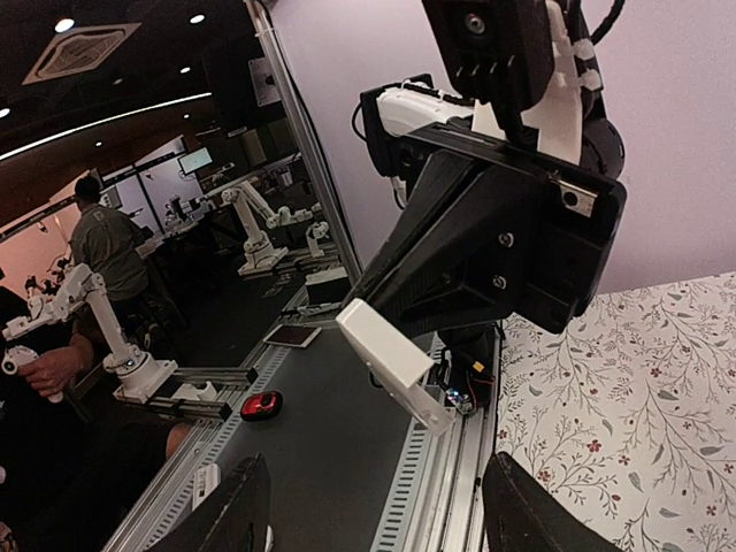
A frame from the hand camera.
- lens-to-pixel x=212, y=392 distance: 31.1in
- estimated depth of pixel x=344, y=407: 25.3in
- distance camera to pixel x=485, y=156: 5.6in
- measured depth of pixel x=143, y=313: 101.1in
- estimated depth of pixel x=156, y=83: 161.3in
